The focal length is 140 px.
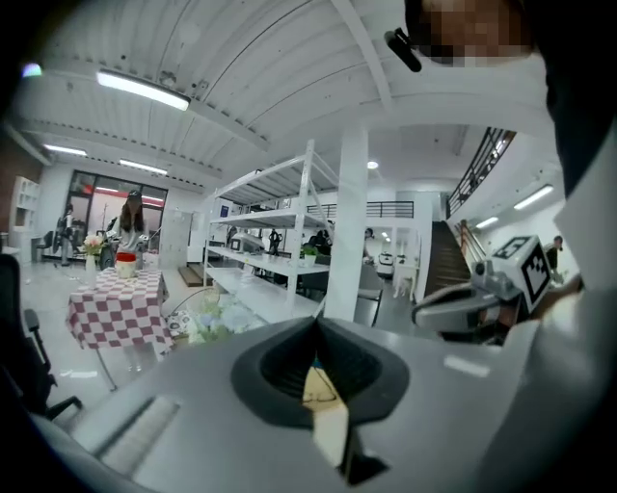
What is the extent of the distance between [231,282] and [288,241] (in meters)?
5.998

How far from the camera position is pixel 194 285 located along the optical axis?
2.710 m

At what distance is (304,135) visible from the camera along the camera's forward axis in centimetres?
174.1

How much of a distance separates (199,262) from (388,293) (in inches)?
233.01

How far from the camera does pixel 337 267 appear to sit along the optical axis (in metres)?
1.253

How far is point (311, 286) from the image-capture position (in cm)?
168.7

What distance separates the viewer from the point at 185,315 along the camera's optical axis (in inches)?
37.35

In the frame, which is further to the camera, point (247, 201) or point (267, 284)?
point (247, 201)

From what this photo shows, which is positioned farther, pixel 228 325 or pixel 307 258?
pixel 307 258

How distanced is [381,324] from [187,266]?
17.991ft

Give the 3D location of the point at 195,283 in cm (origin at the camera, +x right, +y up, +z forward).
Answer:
(-268.0, -86.2, 273.3)

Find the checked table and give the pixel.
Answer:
(116, 312)

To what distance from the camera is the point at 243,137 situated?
5.722 feet

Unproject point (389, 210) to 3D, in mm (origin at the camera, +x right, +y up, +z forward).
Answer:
(3710, 1717, 6433)

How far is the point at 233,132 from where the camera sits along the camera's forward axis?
1605mm

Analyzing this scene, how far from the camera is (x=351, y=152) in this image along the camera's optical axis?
4.201 feet

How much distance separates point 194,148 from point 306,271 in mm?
3380

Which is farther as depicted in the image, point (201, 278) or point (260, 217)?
point (201, 278)
